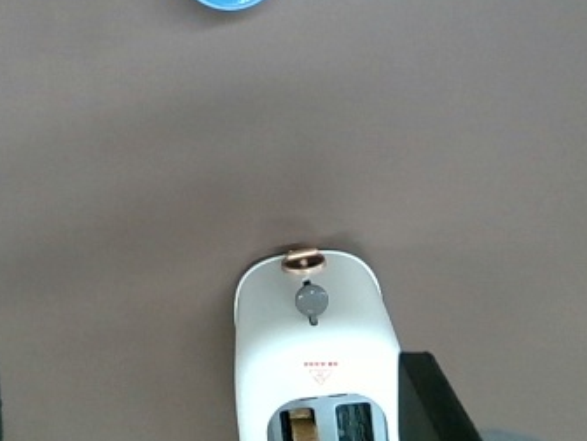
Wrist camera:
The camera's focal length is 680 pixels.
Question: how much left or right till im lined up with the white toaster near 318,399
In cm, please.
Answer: right by 6.9 cm

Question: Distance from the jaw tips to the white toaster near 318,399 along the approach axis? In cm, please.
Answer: about 31.1 cm

